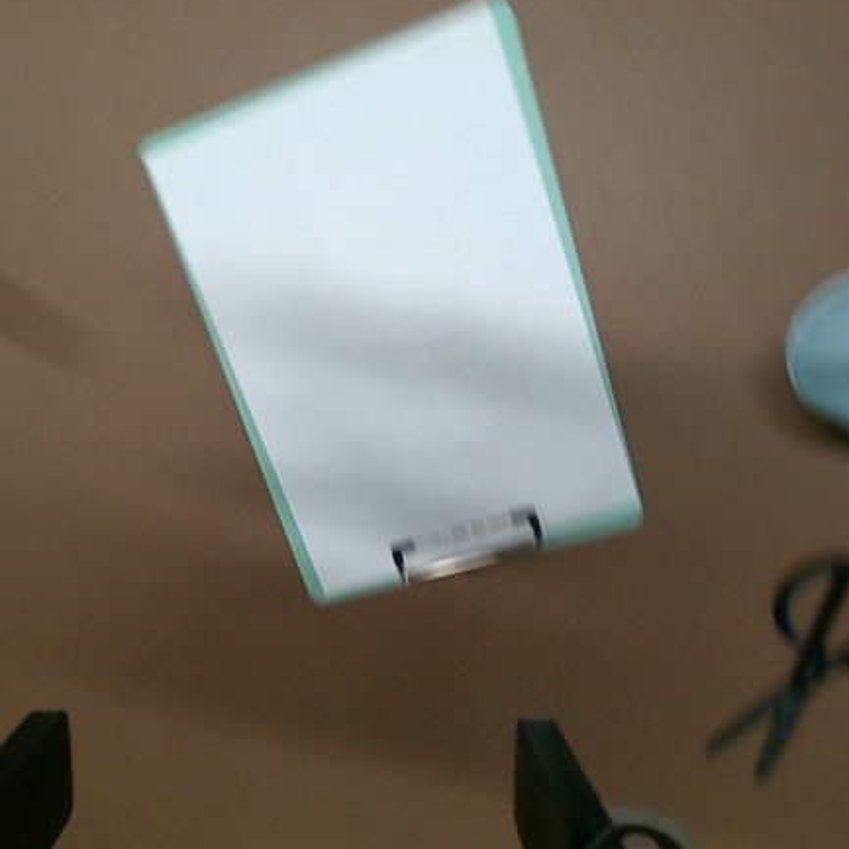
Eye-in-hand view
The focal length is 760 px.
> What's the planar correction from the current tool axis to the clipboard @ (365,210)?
0.023 m right / 0.171 m up
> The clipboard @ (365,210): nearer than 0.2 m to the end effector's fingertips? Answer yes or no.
no
